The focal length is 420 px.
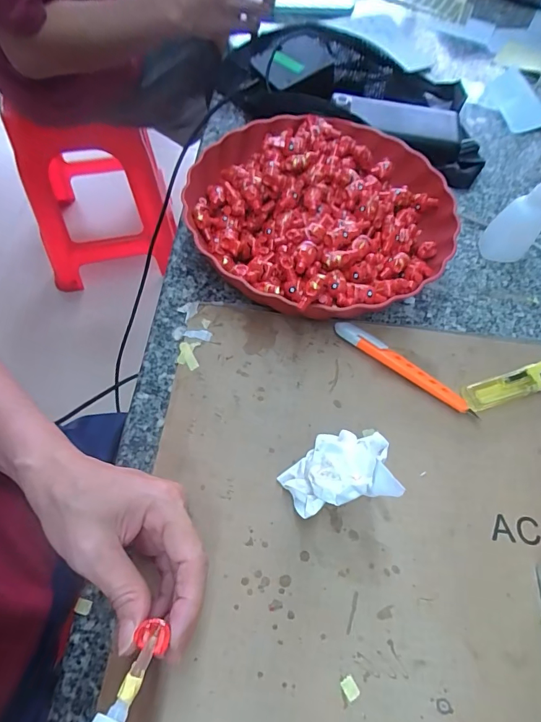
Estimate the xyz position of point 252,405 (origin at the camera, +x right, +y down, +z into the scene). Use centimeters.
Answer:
(-1.4, 3.6, 33.1)

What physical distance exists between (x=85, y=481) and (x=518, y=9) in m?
0.98

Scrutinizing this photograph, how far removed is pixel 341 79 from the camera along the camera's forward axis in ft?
1.92

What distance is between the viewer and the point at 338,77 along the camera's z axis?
0.58m

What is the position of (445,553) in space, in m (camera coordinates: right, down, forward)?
(0.120, 0.132, 0.284)

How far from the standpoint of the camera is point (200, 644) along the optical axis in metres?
0.25

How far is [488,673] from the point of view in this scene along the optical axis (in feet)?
0.82

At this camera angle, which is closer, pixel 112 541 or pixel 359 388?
pixel 112 541

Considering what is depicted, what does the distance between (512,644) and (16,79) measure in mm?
1015

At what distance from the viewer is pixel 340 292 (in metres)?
0.34

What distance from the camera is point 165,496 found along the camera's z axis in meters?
0.23

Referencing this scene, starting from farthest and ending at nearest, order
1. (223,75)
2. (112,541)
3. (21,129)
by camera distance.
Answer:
1. (21,129)
2. (223,75)
3. (112,541)

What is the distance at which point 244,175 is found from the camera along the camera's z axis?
392 millimetres

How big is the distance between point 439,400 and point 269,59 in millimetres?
433

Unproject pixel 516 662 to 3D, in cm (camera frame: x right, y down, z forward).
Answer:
(15.2, 18.6, 25.4)

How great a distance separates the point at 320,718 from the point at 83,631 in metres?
0.15

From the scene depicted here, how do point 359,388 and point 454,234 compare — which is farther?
point 454,234

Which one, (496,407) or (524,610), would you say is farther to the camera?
(496,407)

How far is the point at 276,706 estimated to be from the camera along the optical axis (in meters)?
0.23

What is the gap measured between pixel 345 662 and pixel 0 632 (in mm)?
266

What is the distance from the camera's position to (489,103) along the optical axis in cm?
58.0

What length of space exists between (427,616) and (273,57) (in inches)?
22.48

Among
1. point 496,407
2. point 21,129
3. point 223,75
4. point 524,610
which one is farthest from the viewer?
point 21,129
